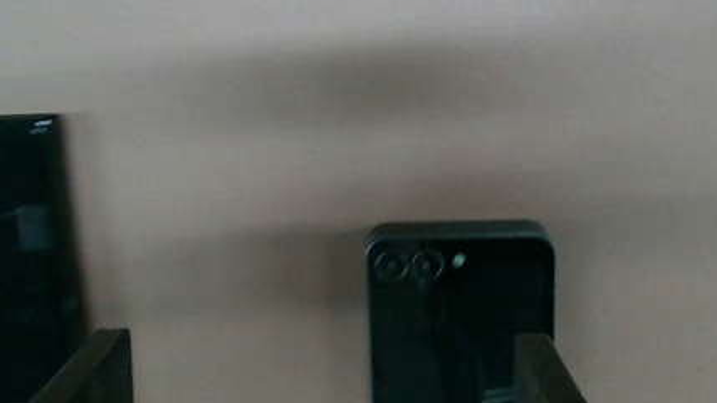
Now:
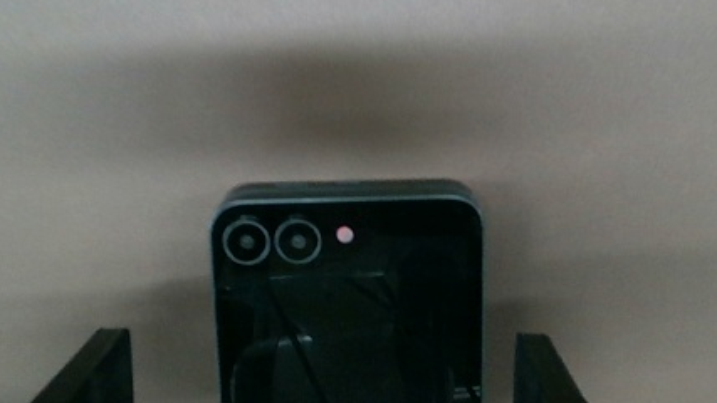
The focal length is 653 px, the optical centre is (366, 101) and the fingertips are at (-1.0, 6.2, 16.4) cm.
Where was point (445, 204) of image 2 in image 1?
[529, 240]
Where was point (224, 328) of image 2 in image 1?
[375, 322]
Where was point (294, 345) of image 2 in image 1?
[424, 334]
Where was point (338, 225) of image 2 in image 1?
[454, 254]
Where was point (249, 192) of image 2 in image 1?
[390, 229]
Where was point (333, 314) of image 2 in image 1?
[451, 313]
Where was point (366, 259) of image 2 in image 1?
[474, 275]
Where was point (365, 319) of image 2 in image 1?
[474, 315]
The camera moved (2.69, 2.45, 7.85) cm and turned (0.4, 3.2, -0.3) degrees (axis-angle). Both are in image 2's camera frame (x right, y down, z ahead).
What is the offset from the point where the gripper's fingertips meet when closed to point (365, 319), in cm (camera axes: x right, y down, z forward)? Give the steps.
In image 1: (474, 315)
Lens distortion: small
With the camera's turn undone = (474, 315) rotated by (-0.4, -3.2, 0.3) degrees = (436, 319)
Parallax in x = 436 - 365 = 71 px
Pixels from centre = 436 - 366 = 70 px
Depth = (focal length * move right - pixels from centre * move ahead) / parallax = (653 * 2.69 - 70 * 7.85) / 71 = (1756.57 - 549.5) / 71 = 1207.07 / 71 = 17.0 cm
Right of the camera = (x - centre x) * depth / focal length = (365 - 366) * 17.0 / 653 = 0.0 cm
Down from the camera = (y - centre y) * depth / focal length = (319 - 101) * 17.0 / 653 = 5.7 cm
Offset = (right, down, depth) - fingertips = (0.0, 5.7, 17.0) - (-1.0, 6.2, 16.4) = (1.0, -0.5, 0.6) cm
Would closing now pinch that exact spot? maybe
